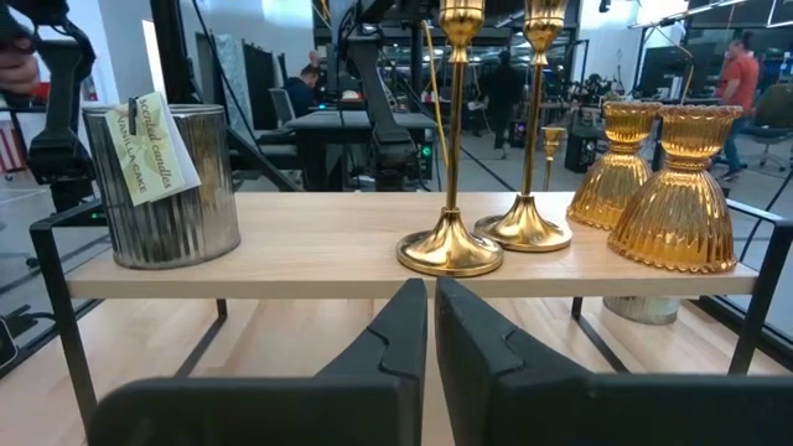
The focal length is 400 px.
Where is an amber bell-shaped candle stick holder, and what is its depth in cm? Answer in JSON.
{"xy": [673, 231], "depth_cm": 23.6}
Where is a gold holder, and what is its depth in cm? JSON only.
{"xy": [441, 252], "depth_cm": 23.5}
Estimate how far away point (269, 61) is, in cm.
490.1
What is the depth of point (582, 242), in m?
0.28
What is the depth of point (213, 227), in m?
0.24
